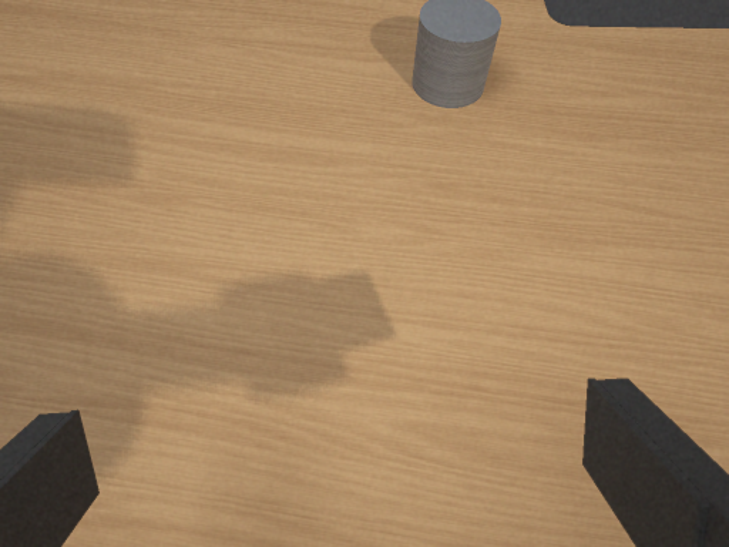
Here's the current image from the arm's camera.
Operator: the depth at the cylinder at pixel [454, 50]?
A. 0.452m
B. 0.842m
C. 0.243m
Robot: C
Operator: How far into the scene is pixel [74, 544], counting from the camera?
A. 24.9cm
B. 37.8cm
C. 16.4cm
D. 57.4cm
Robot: C
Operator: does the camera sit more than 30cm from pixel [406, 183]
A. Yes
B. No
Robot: B
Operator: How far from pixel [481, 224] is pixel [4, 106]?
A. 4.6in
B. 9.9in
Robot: B
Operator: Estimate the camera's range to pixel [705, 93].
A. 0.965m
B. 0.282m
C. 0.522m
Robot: B
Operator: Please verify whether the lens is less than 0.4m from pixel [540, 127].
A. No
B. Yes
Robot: B
